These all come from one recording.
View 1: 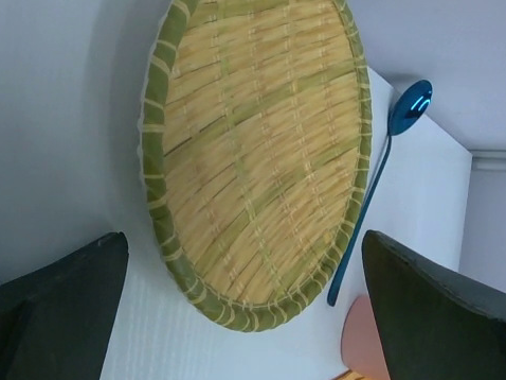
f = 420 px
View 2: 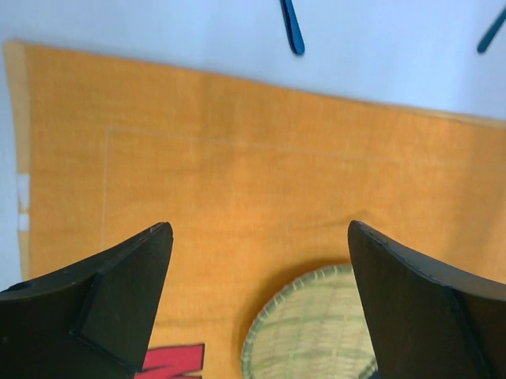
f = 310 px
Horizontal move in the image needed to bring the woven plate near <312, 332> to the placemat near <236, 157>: left.
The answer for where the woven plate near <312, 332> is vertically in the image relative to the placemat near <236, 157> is down.
